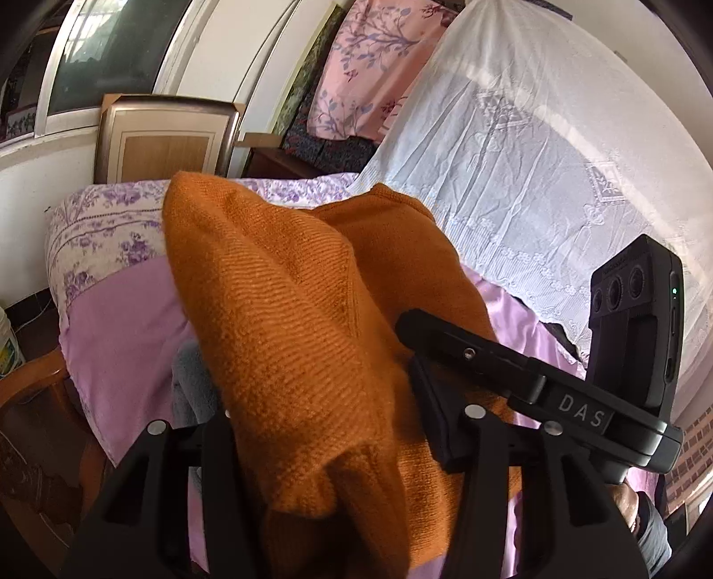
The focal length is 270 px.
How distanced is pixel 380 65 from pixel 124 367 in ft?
4.401

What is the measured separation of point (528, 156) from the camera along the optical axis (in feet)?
2.236

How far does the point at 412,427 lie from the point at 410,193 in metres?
0.870

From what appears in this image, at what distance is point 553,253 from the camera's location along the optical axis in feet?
2.464

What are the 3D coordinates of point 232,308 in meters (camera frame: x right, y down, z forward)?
(-0.034, 0.005, 0.071)

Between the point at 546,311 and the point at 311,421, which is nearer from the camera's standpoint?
the point at 311,421

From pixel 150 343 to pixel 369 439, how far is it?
0.243m

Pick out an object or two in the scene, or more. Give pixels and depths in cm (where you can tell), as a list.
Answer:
- orange knit garment (290, 321): 8.0 cm
- grey-blue cloth (190, 383): 18.5 cm
- floral pillow (103, 232)
- white lace cover (535, 156)

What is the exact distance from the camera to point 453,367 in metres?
0.111

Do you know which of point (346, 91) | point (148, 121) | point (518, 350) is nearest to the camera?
point (518, 350)

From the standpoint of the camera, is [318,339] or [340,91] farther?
[340,91]

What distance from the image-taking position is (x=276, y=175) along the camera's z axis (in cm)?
120.6

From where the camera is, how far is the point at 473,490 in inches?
1.86

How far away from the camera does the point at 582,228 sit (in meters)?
0.673

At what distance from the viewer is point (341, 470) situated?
6.5cm

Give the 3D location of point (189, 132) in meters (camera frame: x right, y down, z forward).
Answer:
(-0.681, -0.661, 0.838)

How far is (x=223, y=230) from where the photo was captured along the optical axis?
0.080 metres

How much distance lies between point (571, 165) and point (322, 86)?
110.1 cm
